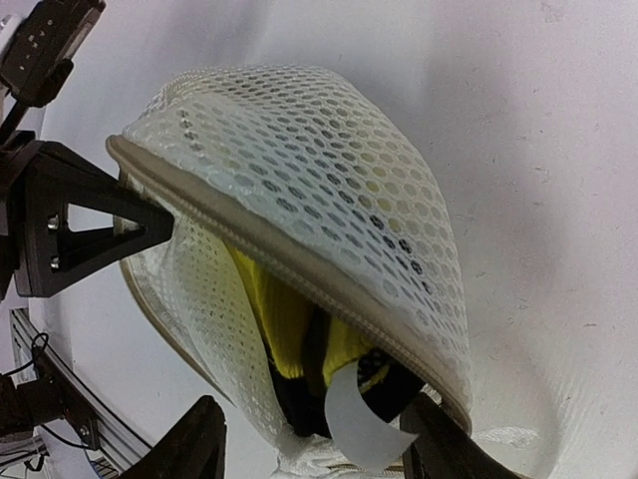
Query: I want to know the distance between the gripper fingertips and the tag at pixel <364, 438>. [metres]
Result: 0.023 m
